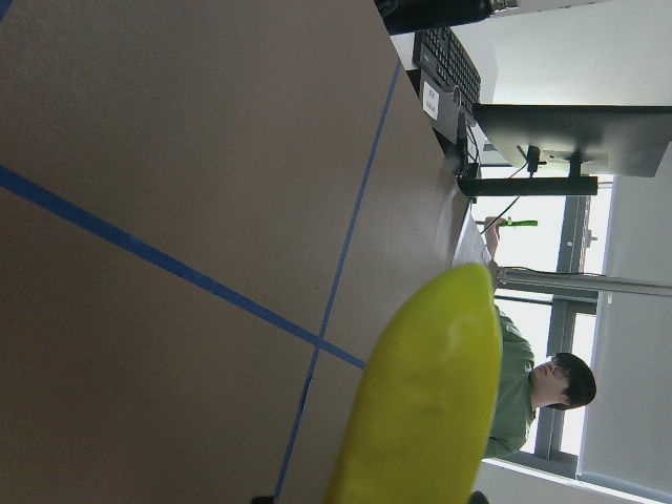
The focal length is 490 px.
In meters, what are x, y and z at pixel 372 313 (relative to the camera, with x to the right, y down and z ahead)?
(0.049, 0.080, 0.653)

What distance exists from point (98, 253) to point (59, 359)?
0.066 m

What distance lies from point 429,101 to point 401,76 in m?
0.226

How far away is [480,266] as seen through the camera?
148 millimetres

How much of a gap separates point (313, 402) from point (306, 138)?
286 millimetres

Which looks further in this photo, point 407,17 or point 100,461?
point 407,17

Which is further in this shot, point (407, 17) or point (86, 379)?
point (407, 17)

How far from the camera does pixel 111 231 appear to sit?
1.015 feet

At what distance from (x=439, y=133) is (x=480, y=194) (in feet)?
0.782

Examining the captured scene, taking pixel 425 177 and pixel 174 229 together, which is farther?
pixel 425 177

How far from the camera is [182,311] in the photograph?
36.5cm

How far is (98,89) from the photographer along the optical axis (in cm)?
29.4

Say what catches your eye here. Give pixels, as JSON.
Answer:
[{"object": "person", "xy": [546, 389]}]

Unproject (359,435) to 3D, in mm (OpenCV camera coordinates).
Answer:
(6, 49, 132)

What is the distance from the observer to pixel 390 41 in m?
0.628

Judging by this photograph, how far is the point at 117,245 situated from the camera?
1.027 feet

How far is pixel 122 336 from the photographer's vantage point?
32.2 centimetres

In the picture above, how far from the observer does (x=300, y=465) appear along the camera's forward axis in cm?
52.7
